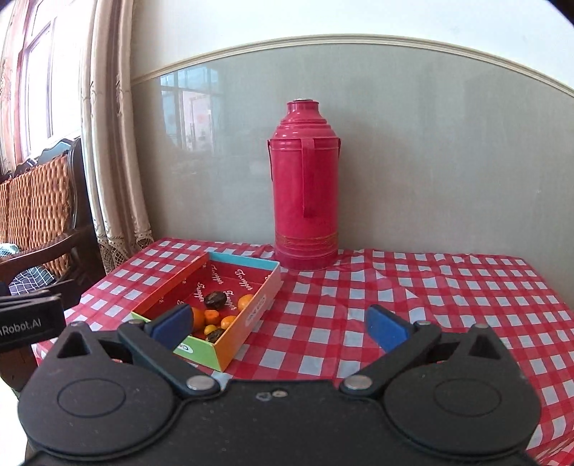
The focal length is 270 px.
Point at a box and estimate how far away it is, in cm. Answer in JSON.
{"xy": [236, 275], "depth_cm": 56.7}
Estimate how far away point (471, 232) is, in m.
0.601
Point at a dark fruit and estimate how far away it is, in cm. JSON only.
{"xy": [216, 300], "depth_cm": 46.1}
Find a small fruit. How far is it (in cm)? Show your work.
Position in the image: (200, 314)
Edges: (197, 308), (198, 331)
Apparent span = sqrt((198 - 197)^2 + (331 - 308)^2) = 23 px
True span ≈ 3.7 cm
Depth = focal length * true span / apparent span = 270 * 3.7 / 23 = 43.4 cm
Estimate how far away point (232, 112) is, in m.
0.658
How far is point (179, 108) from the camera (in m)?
0.689
